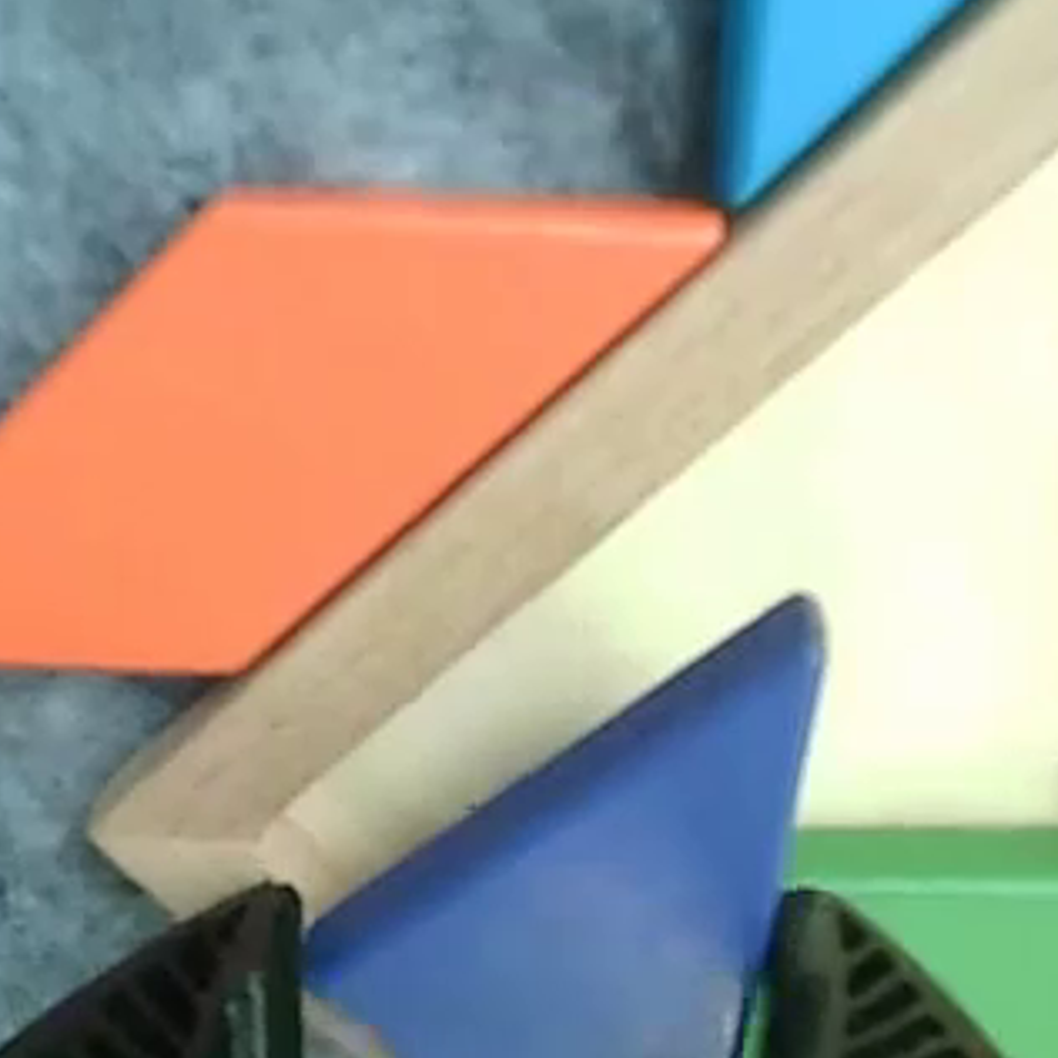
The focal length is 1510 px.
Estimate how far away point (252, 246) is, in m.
0.10
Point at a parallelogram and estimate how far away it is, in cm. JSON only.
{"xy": [272, 416], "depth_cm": 10.5}
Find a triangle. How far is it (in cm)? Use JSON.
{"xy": [587, 955], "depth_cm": 11.1}
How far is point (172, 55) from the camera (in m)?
0.10
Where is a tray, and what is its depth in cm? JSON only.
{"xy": [436, 600], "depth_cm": 11.1}
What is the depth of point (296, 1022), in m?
0.11
